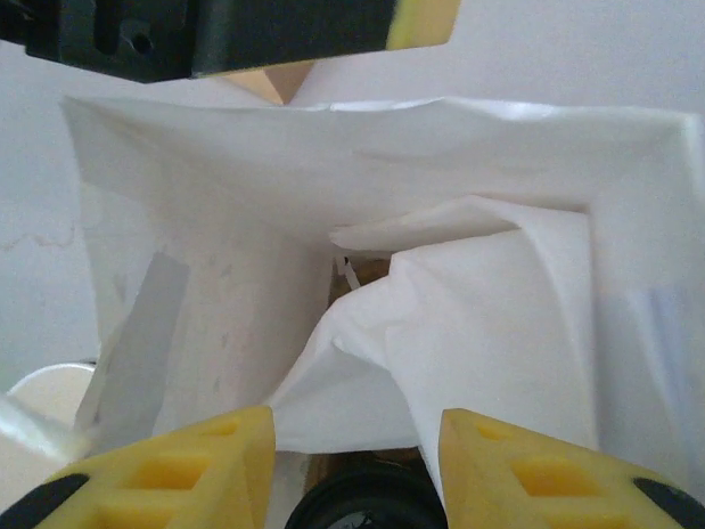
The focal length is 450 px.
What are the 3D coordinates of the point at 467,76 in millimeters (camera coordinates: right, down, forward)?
(91, -148, 354)

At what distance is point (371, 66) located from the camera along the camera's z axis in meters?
0.371

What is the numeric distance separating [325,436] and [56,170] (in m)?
0.388

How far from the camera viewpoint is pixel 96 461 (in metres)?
0.067

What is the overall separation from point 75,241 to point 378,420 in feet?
1.155

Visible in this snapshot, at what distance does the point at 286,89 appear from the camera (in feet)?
1.206

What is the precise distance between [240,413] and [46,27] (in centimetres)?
8.1

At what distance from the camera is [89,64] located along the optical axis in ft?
0.237

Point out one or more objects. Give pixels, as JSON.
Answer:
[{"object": "white paper bag", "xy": [218, 178]}]

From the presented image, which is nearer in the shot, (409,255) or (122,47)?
(122,47)

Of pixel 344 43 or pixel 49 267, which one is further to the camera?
pixel 49 267

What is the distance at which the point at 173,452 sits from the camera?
7.1 centimetres

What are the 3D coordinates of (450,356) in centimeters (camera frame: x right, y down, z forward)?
(3.0, 2.8, 13.8)

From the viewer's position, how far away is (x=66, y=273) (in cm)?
39.8

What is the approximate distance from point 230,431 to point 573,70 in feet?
1.205

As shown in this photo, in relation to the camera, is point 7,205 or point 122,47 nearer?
point 122,47

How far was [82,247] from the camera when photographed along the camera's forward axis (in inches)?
15.70

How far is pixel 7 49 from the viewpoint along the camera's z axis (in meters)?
0.448
